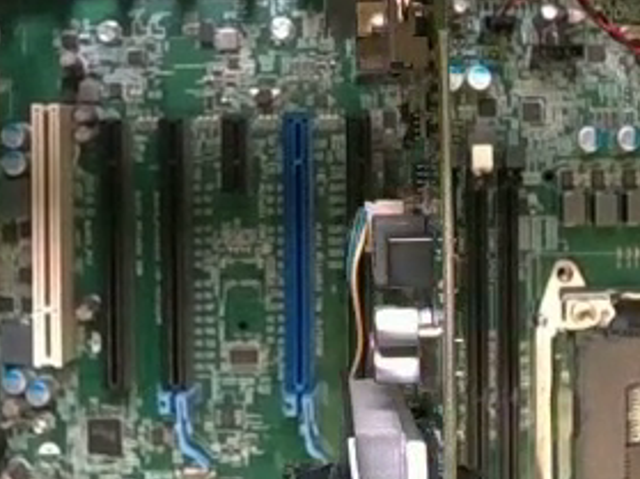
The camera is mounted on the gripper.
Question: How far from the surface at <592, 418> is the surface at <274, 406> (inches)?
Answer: 4.2 inches

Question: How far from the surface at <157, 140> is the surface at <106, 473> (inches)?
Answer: 4.5 inches

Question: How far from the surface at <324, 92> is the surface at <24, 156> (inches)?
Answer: 4.0 inches

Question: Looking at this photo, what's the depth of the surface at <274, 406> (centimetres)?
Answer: 31.0 centimetres

